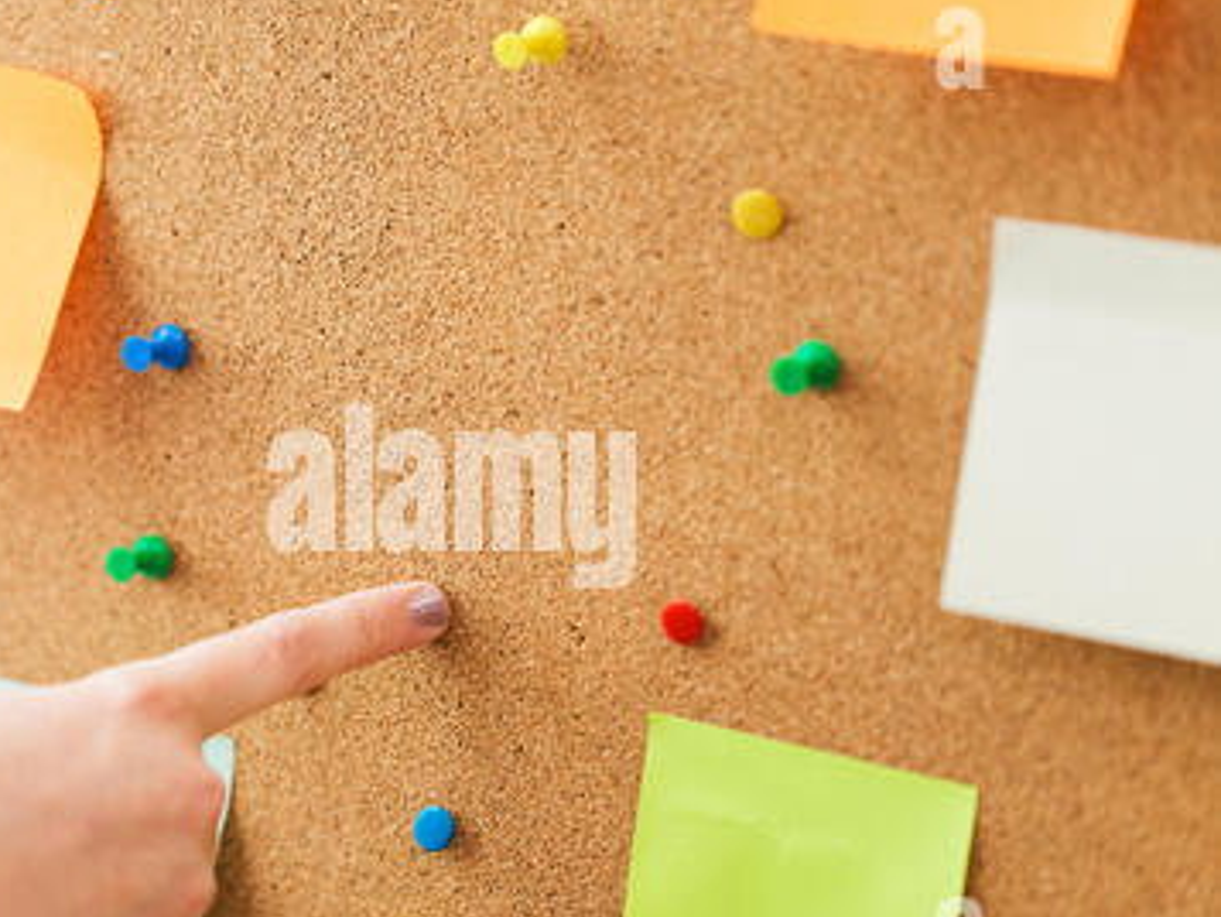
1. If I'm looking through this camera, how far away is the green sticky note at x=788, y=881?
44.7 centimetres, roughly.
